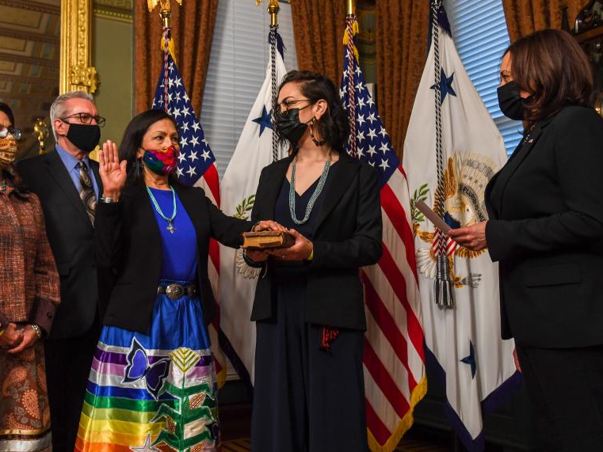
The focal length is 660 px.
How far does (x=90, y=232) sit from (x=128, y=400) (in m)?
0.76

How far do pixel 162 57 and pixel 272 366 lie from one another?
2966 mm

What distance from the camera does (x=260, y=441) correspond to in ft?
7.43

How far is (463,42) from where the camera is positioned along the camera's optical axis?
5000 millimetres

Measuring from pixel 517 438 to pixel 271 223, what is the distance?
1959 mm

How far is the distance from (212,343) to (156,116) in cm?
122

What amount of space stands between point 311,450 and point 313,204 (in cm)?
83

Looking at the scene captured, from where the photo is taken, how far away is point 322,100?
2.53 m

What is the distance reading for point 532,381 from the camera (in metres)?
1.88

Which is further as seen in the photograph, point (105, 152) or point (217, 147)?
point (217, 147)

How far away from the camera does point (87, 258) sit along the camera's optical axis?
2596mm

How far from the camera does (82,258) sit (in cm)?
259

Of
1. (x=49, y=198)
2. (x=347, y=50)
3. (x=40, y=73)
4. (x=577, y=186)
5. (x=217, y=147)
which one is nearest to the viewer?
(x=577, y=186)

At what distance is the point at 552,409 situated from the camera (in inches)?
70.6

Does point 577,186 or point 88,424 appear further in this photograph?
point 88,424

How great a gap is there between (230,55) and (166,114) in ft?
9.00

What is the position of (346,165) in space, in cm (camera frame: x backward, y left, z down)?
(-241, -16, -22)

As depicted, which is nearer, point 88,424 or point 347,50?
point 88,424

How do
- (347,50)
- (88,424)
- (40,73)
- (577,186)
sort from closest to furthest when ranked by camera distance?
(577,186) → (88,424) → (347,50) → (40,73)

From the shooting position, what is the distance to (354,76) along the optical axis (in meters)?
3.29

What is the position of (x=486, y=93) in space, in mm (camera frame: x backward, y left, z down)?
(-4769, -1310, -938)

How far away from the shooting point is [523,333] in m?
1.87

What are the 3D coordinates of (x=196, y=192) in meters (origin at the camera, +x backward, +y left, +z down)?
(-2.54, 0.41, -0.13)
